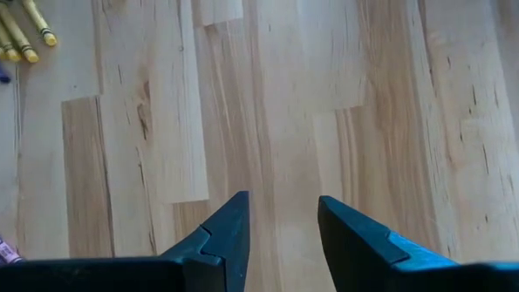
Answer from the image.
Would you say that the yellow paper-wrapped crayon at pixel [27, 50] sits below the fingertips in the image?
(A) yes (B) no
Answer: B
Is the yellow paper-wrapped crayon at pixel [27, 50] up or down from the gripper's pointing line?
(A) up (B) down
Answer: A
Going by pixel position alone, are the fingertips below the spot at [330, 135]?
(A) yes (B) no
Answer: A
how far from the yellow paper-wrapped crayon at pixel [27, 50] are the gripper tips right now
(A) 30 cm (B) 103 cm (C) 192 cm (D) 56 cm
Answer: A
